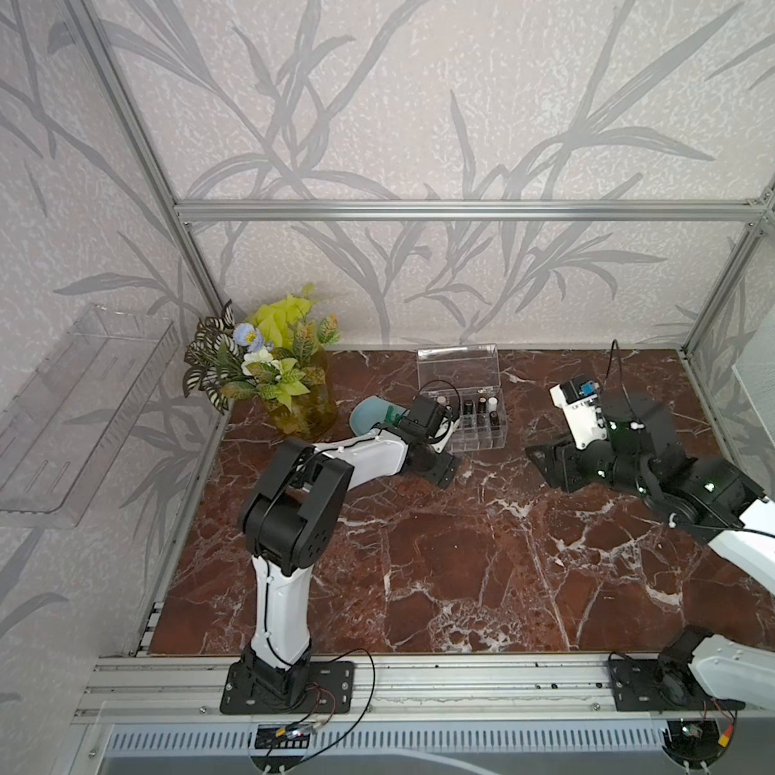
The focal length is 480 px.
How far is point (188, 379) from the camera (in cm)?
89.5
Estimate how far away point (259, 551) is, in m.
0.553
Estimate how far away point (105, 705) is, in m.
0.737
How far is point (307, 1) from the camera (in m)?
0.725
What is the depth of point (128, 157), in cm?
85.3
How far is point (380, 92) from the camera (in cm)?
81.9
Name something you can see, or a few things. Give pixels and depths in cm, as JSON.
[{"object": "clear acrylic lipstick organizer", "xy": [470, 373], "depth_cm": 118.3}, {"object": "aluminium front rail", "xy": [116, 686], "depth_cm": 76.7}, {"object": "artificial flowers in yellow vase", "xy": [275, 356], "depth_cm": 89.8}]
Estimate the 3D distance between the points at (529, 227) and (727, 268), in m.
0.468
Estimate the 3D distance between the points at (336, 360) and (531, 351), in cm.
50.1
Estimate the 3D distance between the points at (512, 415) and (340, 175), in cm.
62.3
